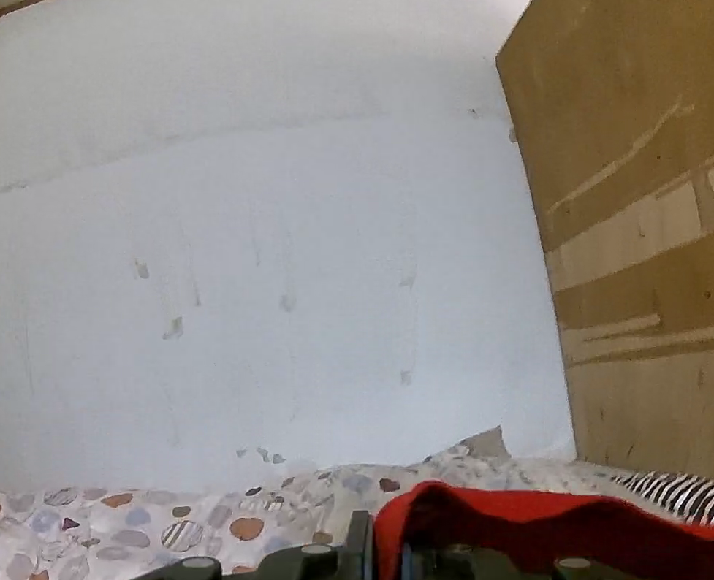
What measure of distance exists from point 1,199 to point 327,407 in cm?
152.4

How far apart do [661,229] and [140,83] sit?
1890 mm

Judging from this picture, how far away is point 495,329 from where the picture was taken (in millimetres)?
1841

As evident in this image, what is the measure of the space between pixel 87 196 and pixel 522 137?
162.5 cm

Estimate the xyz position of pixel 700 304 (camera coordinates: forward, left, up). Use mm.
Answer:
(1092, -800, -2)

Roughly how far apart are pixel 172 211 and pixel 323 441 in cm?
95.6

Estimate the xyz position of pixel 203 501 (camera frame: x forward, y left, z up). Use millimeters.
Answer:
(922, 290, -381)

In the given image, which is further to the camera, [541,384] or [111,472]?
[541,384]

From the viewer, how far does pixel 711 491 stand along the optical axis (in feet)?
2.540

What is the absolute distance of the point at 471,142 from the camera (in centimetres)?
198.9

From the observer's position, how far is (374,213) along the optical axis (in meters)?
1.892

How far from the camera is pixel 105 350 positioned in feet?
5.602

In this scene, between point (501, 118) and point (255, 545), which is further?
point (501, 118)

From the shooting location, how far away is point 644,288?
1317 millimetres

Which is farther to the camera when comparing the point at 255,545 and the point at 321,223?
the point at 321,223

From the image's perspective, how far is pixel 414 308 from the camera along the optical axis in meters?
1.831

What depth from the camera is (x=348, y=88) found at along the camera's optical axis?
1.999 m

